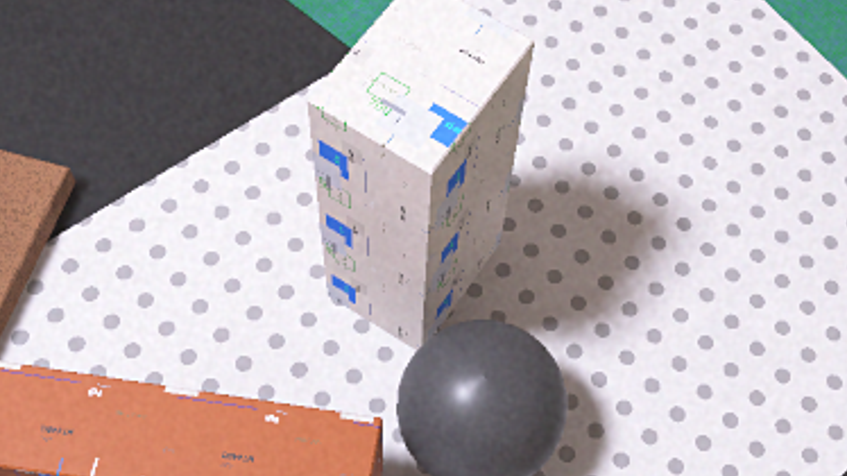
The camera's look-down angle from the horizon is 63°.
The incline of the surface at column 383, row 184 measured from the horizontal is 90°.
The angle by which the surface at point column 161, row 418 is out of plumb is 90°.
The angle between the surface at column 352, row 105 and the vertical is 90°.
